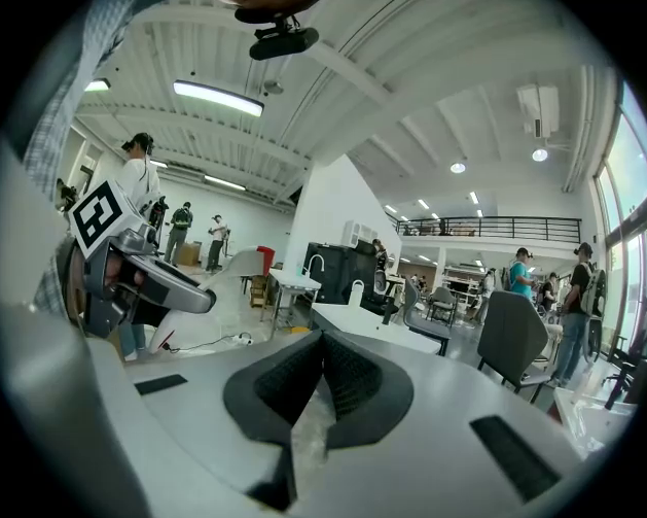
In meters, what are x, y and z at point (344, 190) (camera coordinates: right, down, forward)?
(0.491, -1.652, 3.488)

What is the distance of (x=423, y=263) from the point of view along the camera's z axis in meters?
5.520

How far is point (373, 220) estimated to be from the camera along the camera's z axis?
4.138 metres

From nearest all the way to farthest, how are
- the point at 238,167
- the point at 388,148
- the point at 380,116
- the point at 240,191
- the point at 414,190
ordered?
the point at 380,116 < the point at 238,167 < the point at 240,191 < the point at 388,148 < the point at 414,190

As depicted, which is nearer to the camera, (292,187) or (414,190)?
(292,187)

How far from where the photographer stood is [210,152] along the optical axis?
2689 mm

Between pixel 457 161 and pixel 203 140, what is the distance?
794.3 cm

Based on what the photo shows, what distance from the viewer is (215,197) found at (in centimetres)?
399.8

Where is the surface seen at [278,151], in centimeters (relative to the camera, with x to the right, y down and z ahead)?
(-81.3, -190.6, 236.8)

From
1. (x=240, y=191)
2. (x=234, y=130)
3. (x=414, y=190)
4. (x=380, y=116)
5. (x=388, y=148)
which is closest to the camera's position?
(x=380, y=116)

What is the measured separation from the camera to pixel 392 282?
70.34 inches

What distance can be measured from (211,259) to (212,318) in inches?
92.00

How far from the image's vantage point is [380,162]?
569.3 centimetres

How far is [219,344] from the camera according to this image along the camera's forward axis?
1338 mm

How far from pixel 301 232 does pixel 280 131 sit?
167.7cm

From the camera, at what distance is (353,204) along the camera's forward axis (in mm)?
3699

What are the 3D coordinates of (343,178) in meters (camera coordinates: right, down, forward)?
(0.467, -1.930, 3.440)

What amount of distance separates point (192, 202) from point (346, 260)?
482.6 centimetres

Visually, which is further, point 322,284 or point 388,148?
point 388,148

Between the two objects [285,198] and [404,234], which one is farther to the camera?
[404,234]

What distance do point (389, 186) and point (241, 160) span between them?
6.296 m

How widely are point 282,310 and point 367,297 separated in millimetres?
1186

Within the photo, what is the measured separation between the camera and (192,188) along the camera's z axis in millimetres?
3615
